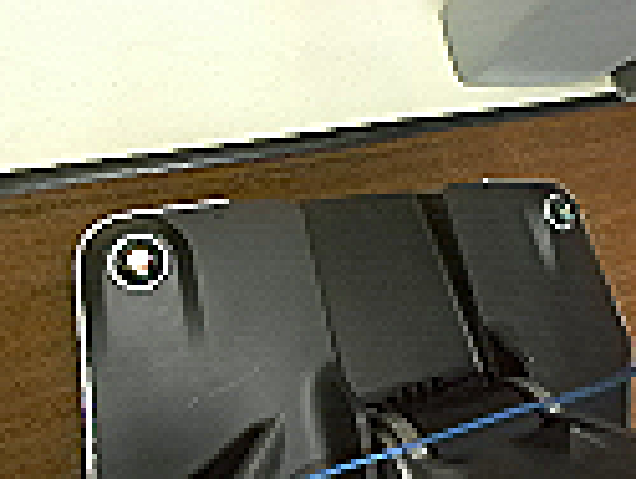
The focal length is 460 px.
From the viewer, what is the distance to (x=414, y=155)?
898 mm

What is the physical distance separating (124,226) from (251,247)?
0.403ft

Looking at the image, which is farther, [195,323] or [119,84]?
[119,84]

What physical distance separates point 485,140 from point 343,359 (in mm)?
650

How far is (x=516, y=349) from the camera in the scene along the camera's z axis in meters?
0.539

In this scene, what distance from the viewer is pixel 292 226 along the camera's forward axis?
51.1 cm

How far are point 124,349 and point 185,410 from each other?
0.078 m

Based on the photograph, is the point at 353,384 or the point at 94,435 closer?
the point at 94,435

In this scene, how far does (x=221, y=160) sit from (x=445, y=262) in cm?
43.5

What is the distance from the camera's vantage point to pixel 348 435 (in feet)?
1.446

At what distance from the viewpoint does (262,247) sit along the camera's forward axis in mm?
495

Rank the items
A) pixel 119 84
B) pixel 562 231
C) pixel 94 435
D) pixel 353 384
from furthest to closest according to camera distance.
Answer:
pixel 119 84 → pixel 562 231 → pixel 353 384 → pixel 94 435

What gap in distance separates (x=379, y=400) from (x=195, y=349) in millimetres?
201

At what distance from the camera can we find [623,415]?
56.4cm

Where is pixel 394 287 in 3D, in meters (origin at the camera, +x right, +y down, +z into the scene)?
(0.093, 0.059, 0.555)

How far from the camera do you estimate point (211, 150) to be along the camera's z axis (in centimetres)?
81.5

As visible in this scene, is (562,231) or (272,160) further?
(272,160)

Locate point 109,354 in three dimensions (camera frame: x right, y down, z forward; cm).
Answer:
(-18.6, 10.3, 42.6)

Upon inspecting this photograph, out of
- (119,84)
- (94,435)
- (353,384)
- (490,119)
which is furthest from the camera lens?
(490,119)

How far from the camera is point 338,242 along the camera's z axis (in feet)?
1.840

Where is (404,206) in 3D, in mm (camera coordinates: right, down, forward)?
(116, -44, 611)

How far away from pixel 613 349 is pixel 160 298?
0.571m

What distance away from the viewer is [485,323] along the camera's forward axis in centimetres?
53.8
